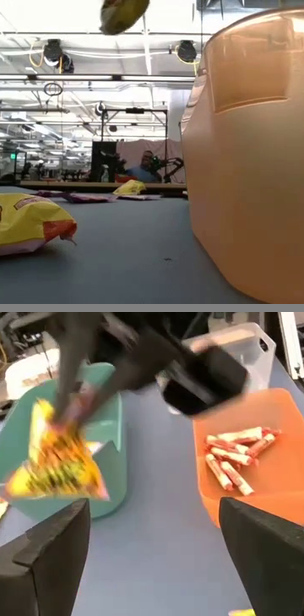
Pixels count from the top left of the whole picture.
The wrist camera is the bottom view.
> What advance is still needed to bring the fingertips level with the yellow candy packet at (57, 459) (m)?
0.062 m
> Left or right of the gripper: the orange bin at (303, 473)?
right
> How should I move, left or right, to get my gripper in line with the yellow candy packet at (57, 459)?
left
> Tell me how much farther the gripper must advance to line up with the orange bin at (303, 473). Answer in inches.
8.3 in
